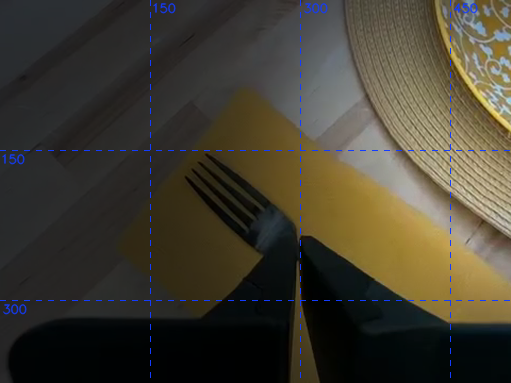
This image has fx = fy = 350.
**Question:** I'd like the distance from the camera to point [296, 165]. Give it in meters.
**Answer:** approx. 0.196 m

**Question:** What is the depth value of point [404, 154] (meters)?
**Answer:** approx. 0.202 m

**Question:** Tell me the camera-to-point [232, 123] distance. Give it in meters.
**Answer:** approx. 0.200 m

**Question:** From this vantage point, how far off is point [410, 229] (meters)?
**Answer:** approx. 0.190 m

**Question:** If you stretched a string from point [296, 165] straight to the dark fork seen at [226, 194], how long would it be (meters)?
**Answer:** approx. 0.043 m

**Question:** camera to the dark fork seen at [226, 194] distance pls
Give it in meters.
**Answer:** approx. 0.190 m

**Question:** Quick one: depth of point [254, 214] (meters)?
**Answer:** approx. 0.188 m

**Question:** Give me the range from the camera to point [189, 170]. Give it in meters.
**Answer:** approx. 0.194 m

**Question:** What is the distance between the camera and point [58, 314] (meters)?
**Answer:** approx. 0.180 m

